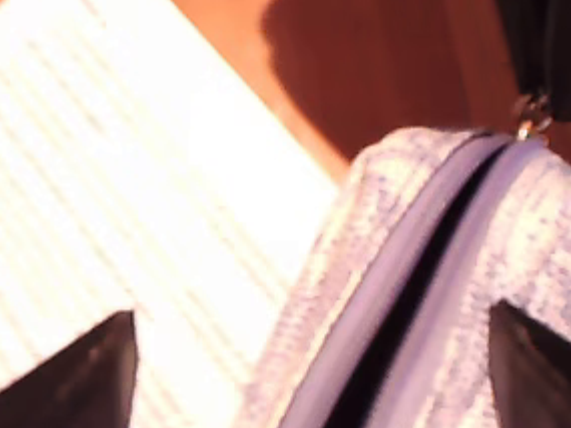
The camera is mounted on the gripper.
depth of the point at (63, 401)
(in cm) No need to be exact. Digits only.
10

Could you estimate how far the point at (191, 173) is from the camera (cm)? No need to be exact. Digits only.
26

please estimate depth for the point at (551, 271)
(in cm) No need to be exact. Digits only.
16

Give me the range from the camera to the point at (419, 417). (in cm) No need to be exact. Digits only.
15

